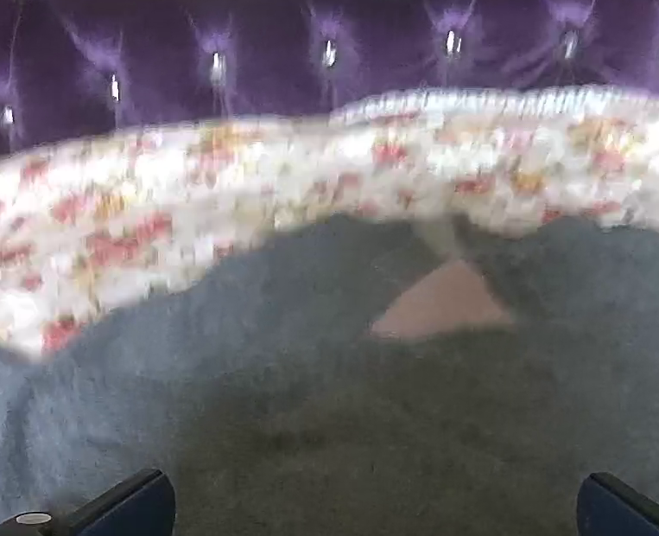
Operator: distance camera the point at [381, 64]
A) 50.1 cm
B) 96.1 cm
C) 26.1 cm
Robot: A
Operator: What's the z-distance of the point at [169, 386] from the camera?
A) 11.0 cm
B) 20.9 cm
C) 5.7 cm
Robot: B
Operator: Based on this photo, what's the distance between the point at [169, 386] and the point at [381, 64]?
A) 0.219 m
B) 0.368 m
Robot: B
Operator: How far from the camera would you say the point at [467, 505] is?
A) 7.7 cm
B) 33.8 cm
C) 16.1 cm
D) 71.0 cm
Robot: C
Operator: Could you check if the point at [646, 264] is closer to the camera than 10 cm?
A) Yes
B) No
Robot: B
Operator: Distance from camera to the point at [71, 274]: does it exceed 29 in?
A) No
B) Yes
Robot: A
